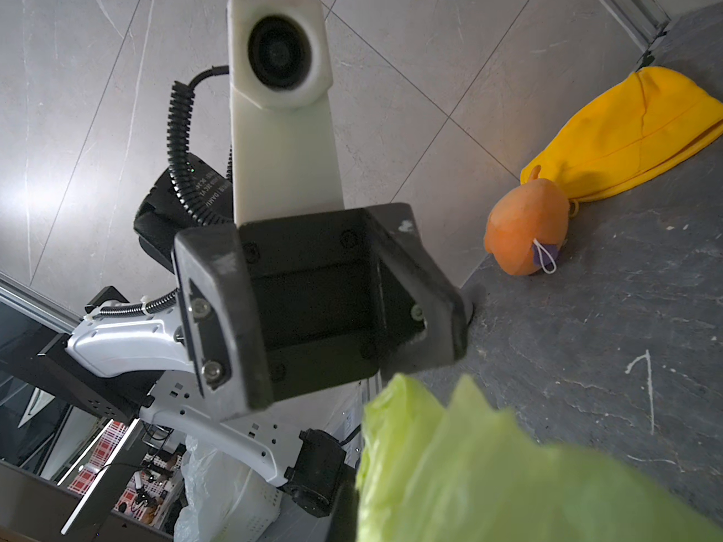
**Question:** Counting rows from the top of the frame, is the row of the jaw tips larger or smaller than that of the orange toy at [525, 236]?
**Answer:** Larger.

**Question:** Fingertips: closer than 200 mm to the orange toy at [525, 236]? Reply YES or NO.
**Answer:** NO.

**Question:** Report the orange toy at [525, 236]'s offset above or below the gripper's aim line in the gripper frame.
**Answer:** Down: 60 mm.

